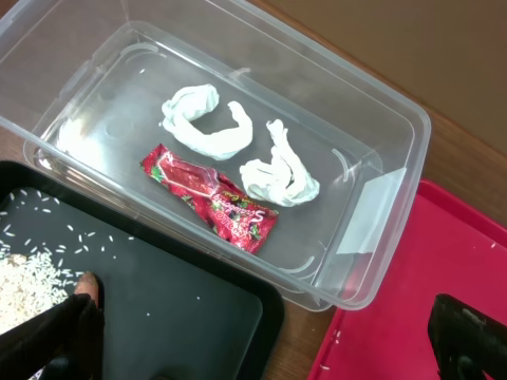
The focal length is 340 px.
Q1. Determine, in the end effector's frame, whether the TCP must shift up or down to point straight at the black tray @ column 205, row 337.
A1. down

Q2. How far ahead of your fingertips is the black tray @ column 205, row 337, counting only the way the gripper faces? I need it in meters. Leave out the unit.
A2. 0.144

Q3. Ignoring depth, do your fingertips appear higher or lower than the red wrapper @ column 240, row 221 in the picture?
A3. lower

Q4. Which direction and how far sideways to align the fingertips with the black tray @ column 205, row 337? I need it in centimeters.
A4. left by 5.3

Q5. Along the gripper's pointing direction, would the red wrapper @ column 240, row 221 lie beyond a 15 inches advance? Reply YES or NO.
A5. NO

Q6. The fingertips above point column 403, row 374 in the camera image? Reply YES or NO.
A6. YES

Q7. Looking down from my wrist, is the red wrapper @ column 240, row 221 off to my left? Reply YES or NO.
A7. YES

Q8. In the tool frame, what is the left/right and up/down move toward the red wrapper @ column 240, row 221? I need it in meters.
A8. left by 0.023, down by 0.095

